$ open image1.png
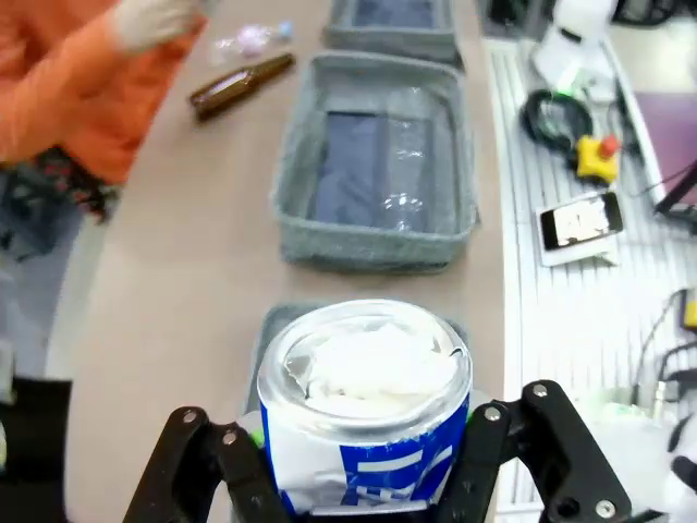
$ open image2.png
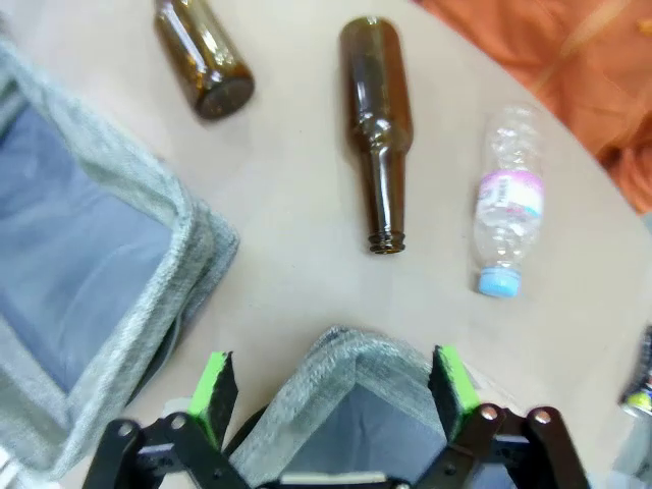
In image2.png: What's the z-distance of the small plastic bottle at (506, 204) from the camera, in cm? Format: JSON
{"value_cm": 25.6}
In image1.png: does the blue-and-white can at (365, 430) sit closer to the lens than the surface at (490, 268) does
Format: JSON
{"value": true}
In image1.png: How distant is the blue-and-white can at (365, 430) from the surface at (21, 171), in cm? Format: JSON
{"value_cm": 223.0}
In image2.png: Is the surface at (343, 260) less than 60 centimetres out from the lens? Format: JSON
{"value": true}
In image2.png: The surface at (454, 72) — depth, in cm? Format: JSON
{"value_cm": 32.2}
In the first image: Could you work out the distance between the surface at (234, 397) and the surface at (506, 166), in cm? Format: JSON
{"value_cm": 61.3}
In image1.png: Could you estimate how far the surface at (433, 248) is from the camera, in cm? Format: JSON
{"value_cm": 41.6}
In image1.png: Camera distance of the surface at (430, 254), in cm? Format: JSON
{"value_cm": 43.0}
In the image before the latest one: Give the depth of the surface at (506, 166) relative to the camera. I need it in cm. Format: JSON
{"value_cm": 69.3}
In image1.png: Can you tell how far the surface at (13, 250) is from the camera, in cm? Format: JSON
{"value_cm": 160.8}
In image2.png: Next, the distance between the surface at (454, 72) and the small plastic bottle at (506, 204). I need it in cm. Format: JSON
{"value_cm": 15.7}
